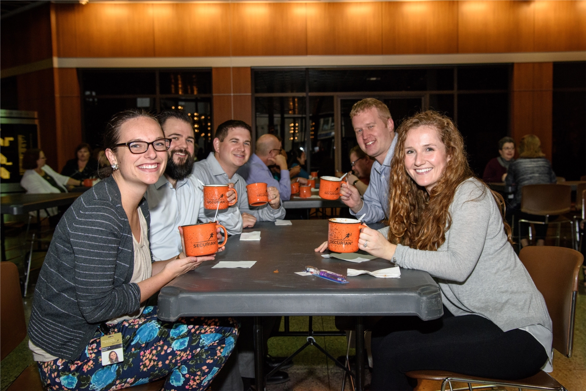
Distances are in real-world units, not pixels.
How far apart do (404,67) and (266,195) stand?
6.90m

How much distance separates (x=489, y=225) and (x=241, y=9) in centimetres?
794

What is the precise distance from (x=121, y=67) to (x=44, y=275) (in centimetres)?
793

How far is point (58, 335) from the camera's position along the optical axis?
1401 mm

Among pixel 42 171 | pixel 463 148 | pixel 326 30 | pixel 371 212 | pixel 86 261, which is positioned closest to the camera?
pixel 86 261

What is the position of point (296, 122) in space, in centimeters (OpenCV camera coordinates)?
(6, -144, 870)

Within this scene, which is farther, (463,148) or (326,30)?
(326,30)

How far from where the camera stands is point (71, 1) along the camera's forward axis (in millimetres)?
8398

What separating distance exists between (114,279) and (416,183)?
4.01ft

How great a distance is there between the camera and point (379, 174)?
282 centimetres

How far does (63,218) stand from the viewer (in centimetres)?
141

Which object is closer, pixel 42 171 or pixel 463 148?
pixel 463 148

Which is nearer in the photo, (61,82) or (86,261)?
(86,261)

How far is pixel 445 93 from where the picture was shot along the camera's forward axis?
8.49 meters

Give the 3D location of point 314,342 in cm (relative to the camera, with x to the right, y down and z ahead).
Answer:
(10, 67, 199)

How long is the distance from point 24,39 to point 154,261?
9.05 m

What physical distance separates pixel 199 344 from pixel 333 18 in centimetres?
793

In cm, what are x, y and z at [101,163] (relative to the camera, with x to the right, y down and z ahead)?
(-78, -13, 180)

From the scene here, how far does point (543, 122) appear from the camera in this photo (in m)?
8.40

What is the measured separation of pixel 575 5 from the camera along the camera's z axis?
27.2ft

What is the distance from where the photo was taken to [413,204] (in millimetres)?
1849

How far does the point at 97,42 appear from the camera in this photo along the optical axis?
8.45 meters

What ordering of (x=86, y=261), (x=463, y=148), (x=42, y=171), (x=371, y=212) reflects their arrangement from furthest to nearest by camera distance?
(x=42, y=171) > (x=371, y=212) > (x=463, y=148) > (x=86, y=261)
